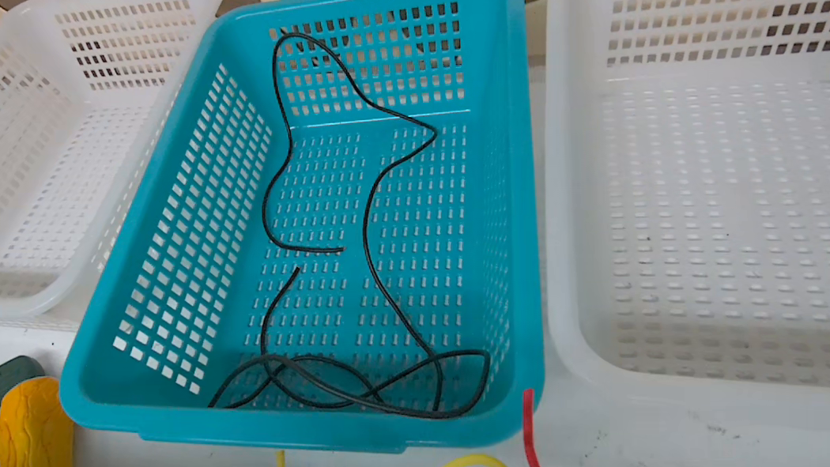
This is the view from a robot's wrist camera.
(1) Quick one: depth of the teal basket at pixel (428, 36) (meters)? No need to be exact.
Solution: Roughly 0.44 m
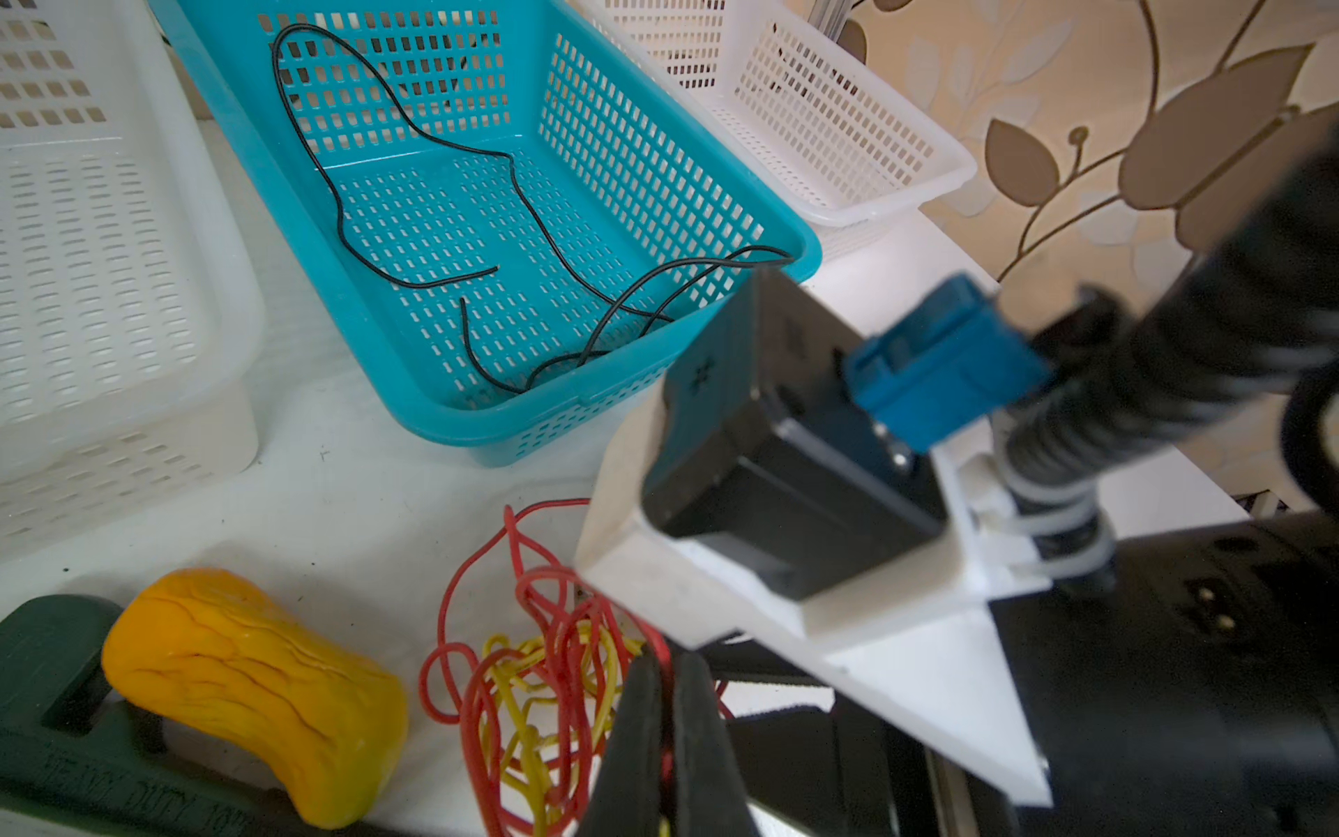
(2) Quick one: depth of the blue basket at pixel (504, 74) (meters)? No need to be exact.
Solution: Roughly 0.41 m
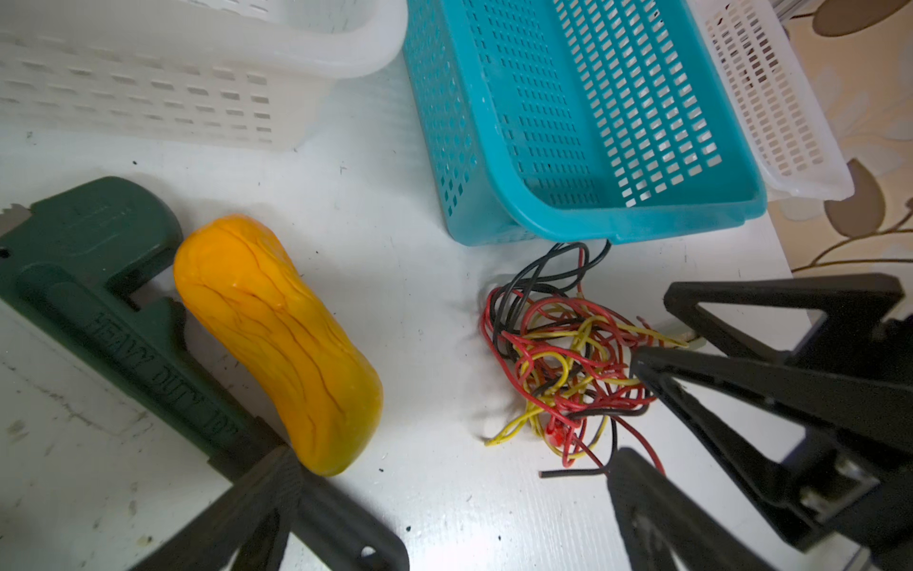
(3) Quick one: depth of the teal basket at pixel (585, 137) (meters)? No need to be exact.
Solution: Roughly 0.33 m
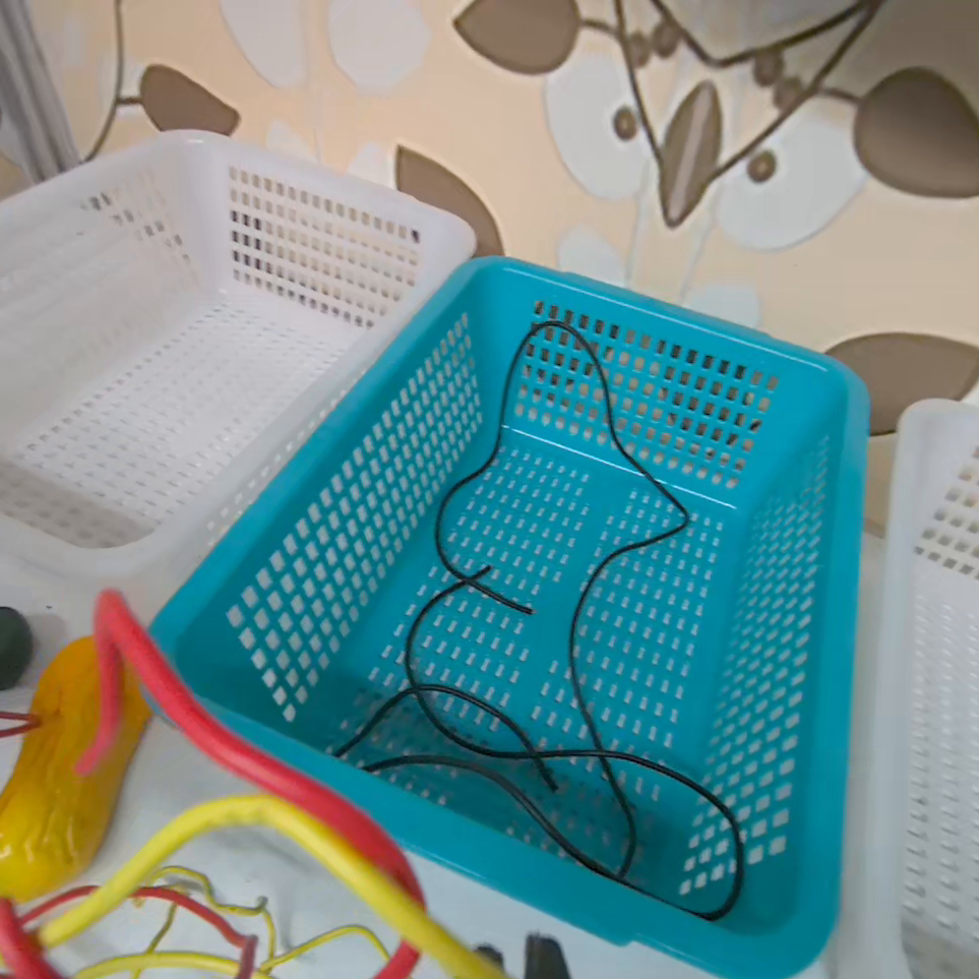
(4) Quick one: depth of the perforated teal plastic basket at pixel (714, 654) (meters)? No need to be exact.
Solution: Roughly 0.40 m
